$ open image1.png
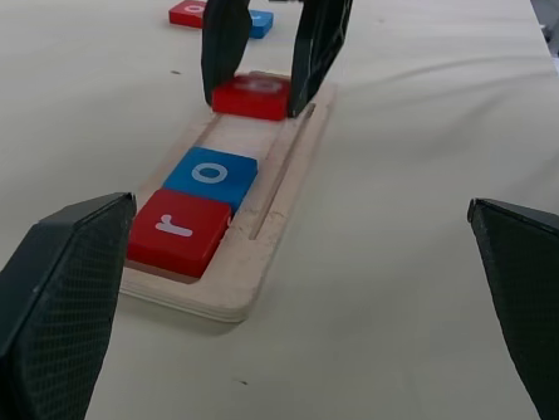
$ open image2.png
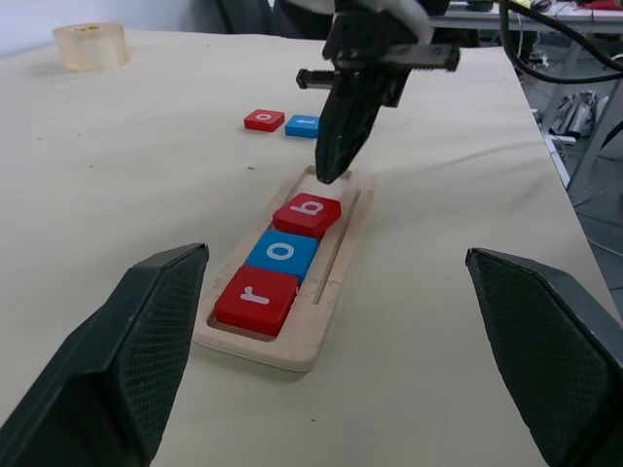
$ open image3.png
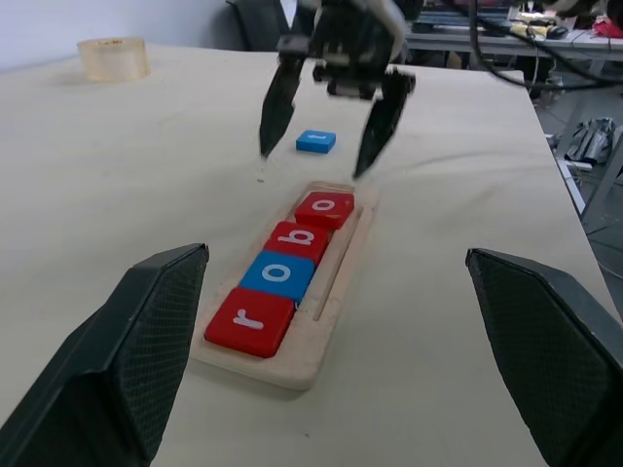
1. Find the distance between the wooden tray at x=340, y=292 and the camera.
From where the picture was taken, the wooden tray at x=340, y=292 is about 8.0 inches away.
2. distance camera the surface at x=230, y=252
In this image, the depth of the surface at x=230, y=252 is roughly 9.6 inches.
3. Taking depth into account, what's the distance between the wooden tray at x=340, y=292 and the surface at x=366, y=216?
The distance from the wooden tray at x=340, y=292 to the surface at x=366, y=216 is 3.1 inches.
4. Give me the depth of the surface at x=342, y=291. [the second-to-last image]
Judging by eye, the surface at x=342, y=291 is 8.1 inches from the camera.
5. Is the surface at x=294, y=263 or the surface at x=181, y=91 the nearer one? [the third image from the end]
Of the surface at x=294, y=263 and the surface at x=181, y=91, the one in front from the camera's view is the surface at x=294, y=263.
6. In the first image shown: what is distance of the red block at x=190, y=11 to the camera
Along the camera's viewing axis, the red block at x=190, y=11 is 14.6 inches out.
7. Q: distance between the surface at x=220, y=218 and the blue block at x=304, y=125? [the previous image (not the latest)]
The distance from the surface at x=220, y=218 to the blue block at x=304, y=125 is 5.9 inches.
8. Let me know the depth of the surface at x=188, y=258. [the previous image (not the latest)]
The scene depth at the surface at x=188, y=258 is 3.4 inches.
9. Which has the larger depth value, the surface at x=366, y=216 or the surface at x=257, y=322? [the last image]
Comparing the surface at x=366, y=216 with the surface at x=257, y=322, the object at greater depth is the surface at x=366, y=216.
